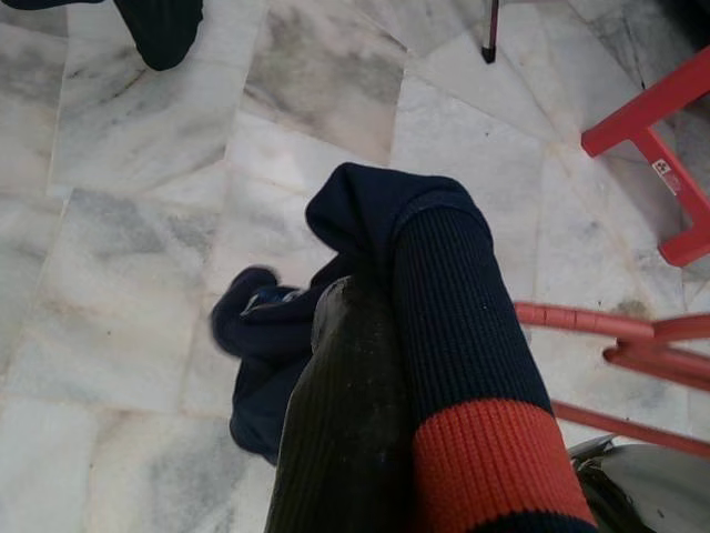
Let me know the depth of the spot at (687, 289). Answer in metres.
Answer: 0.912 metres
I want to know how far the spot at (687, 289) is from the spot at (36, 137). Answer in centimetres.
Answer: 128.1 centimetres
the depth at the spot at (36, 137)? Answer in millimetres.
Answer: 785 millimetres
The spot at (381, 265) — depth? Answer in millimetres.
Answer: 75 millimetres
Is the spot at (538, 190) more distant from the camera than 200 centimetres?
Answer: Nope
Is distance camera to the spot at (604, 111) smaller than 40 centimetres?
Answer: Nope
